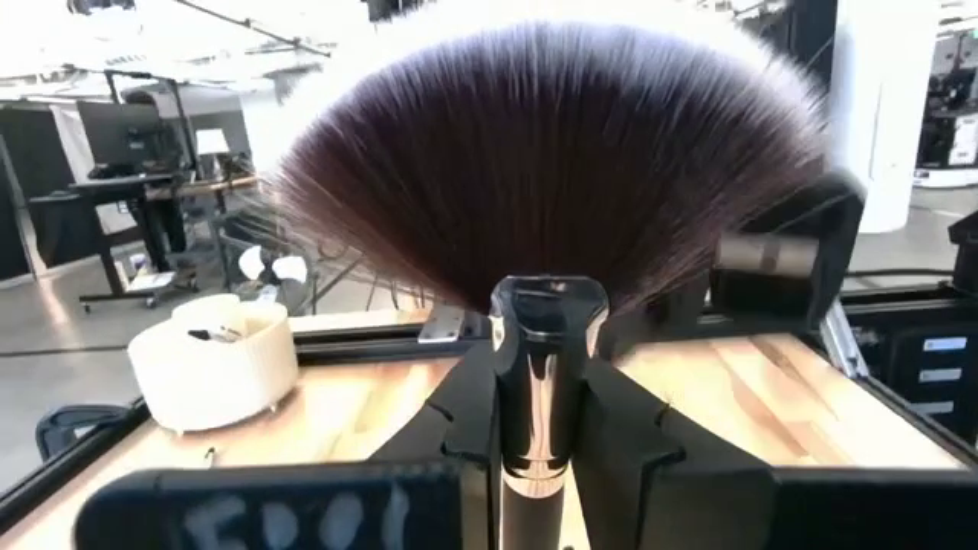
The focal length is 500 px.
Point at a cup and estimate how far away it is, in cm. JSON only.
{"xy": [214, 362], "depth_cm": 46.3}
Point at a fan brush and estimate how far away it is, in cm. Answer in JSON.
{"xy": [538, 182], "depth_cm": 7.5}
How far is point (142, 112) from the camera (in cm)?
345.1
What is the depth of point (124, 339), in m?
3.065
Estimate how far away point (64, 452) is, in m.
0.448
